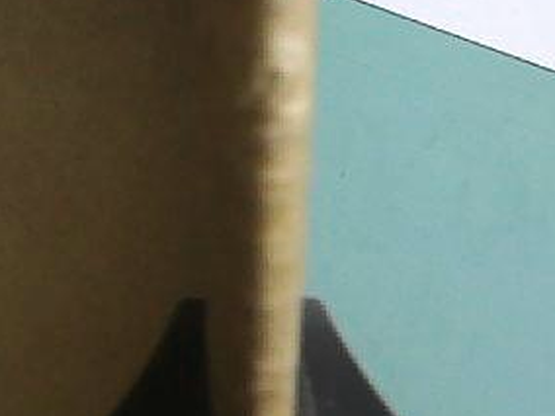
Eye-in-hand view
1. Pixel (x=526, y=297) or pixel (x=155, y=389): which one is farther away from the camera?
Pixel (x=526, y=297).
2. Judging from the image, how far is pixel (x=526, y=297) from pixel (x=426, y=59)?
17.2 centimetres.
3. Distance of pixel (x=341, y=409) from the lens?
9.5 centimetres.
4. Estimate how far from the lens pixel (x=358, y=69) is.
63.7 centimetres.
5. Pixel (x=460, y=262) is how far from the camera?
59.0 centimetres.
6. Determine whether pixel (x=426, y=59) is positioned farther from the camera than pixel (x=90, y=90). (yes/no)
Yes.
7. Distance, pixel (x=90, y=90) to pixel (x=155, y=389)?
7.4 centimetres.
